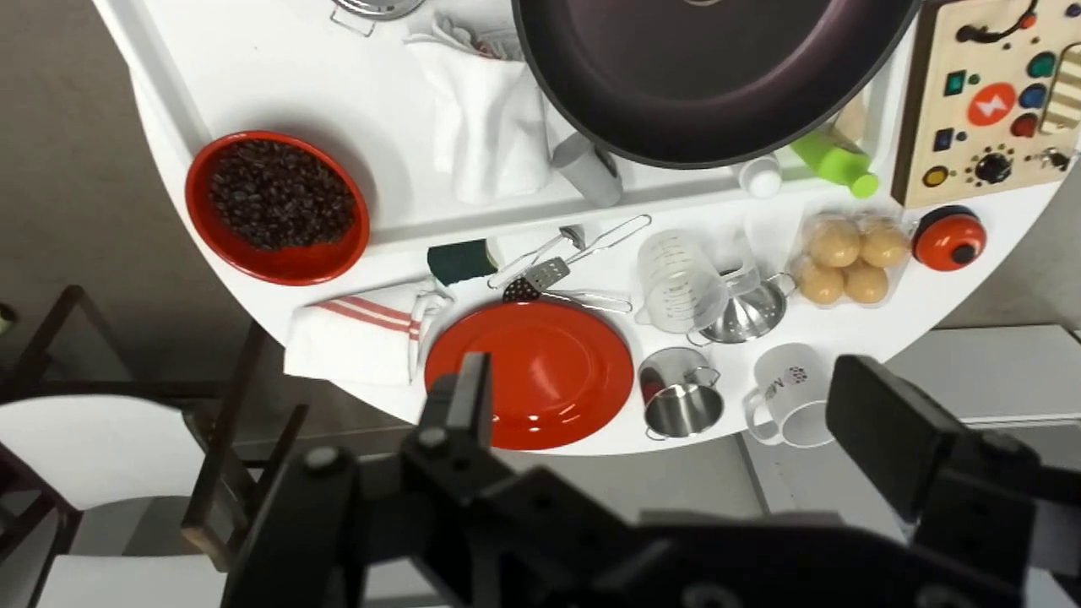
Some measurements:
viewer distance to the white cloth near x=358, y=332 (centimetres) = 70
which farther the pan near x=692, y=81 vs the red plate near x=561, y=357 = red plate
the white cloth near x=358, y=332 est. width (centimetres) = 11
